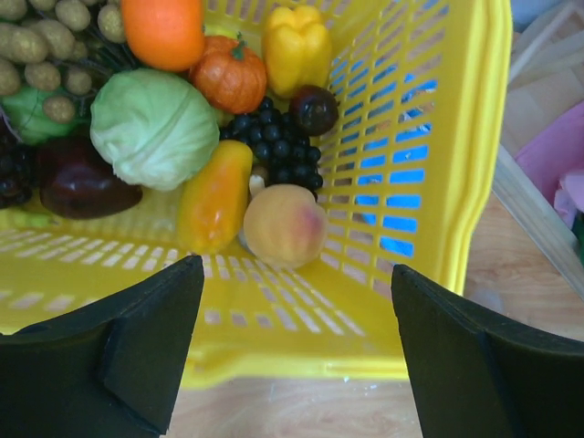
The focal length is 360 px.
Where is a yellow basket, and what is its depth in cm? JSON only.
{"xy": [411, 150], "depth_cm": 24.7}
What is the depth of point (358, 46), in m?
0.350
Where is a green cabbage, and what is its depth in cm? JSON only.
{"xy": [155, 130], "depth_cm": 26.6}
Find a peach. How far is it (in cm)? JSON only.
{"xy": [285, 223], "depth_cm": 30.5}
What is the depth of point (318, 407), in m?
0.438
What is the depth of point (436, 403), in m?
0.098
